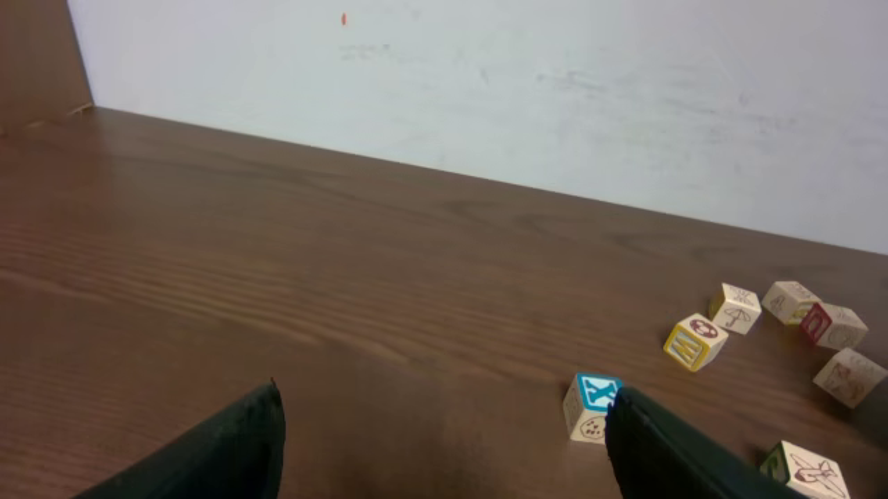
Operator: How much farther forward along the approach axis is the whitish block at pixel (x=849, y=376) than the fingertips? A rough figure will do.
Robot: 0.20 meters or so.
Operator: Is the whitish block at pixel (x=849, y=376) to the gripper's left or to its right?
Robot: Right, I think.
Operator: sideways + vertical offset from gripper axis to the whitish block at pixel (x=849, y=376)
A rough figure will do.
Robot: You'd move 0.31 meters to the right and 0.17 meters down.
